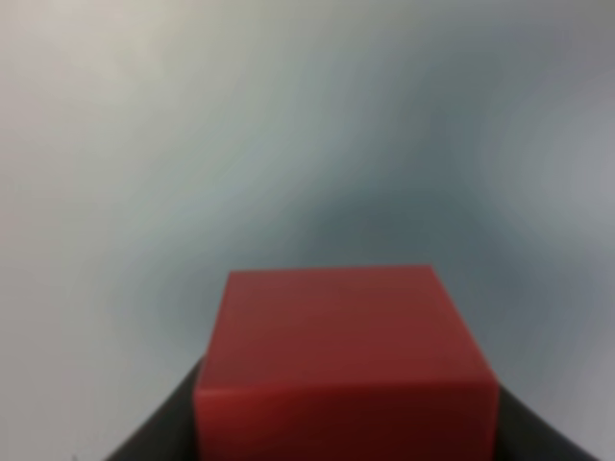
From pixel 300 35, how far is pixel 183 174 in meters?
0.055

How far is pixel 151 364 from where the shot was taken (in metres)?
0.201

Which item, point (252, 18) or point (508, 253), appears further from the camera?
point (508, 253)

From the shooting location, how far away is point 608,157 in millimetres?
194

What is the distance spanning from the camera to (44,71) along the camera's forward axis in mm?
169

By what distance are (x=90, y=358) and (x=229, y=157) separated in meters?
0.084

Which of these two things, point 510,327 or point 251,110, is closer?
point 251,110

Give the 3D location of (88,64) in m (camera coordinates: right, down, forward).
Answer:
(-0.063, -0.049, 0.170)

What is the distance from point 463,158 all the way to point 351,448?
0.400 ft

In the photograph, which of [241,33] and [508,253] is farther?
[508,253]

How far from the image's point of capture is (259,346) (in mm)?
101

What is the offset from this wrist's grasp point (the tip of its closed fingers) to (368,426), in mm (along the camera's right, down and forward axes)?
(5, 0, -28)

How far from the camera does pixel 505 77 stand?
183mm

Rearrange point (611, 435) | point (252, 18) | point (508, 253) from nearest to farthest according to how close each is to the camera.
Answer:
1. point (611, 435)
2. point (252, 18)
3. point (508, 253)

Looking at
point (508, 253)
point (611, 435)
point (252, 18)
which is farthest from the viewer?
point (508, 253)

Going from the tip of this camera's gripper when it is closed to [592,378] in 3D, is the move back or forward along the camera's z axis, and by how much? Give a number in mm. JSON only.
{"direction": "back", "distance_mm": 21}

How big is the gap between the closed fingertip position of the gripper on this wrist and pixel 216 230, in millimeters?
83

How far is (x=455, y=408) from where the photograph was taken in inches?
3.60

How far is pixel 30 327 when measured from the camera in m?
0.192

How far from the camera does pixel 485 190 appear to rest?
19.4 cm

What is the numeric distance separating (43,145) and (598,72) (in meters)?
0.173

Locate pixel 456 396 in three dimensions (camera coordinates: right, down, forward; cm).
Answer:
(2.4, 2.5, 9.1)

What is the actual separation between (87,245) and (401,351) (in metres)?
0.123

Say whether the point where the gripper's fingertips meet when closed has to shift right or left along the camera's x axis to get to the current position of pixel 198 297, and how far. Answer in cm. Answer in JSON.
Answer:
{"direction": "left", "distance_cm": 4.1}

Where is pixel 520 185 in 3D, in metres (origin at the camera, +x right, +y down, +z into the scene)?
(0.072, -0.016, 0.194)

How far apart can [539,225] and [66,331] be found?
16.4 centimetres

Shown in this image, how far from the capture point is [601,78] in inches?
7.31
